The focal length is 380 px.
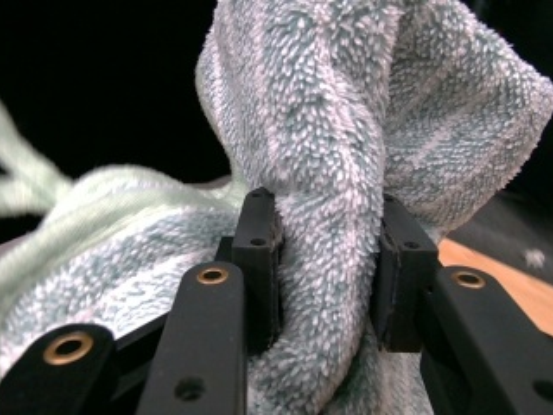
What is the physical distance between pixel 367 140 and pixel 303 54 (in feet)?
0.077

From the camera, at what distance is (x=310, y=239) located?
0.273 ft

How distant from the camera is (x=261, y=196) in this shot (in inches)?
3.69

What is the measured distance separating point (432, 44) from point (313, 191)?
4.6cm

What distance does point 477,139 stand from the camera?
9.7cm

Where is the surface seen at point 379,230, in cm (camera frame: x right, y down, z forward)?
(2.4, 0.5, 8.5)

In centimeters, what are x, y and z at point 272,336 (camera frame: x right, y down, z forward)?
(-0.1, 2.7, 8.0)

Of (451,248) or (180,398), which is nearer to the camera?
(180,398)

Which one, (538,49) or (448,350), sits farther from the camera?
(538,49)

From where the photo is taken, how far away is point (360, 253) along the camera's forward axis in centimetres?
8.2

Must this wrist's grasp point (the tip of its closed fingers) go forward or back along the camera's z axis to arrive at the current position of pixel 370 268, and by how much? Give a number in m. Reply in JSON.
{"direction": "back", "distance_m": 0.028}

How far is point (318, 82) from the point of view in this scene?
81mm

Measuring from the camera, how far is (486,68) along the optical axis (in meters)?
0.091

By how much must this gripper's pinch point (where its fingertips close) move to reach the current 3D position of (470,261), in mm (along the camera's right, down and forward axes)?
(228, 61, 342)

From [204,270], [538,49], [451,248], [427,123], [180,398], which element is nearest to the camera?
[180,398]

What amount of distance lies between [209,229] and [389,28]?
6.9 cm

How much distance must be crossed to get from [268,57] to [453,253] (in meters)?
0.455

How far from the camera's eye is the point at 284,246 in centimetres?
8.6

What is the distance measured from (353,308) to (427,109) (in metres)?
0.056

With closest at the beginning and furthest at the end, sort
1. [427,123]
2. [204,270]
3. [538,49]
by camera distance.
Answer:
1. [204,270]
2. [427,123]
3. [538,49]

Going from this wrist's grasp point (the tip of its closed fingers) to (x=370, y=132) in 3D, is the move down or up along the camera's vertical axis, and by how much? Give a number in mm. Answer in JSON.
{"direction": "up", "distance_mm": 23}

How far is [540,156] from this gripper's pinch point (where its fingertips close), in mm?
1668

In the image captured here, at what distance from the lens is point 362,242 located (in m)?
0.082

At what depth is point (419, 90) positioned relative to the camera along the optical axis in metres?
0.095

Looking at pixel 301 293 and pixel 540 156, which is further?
pixel 540 156

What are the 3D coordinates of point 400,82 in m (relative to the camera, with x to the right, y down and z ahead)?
(0.031, -0.032, 0.094)

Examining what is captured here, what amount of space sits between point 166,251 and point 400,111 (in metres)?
0.073
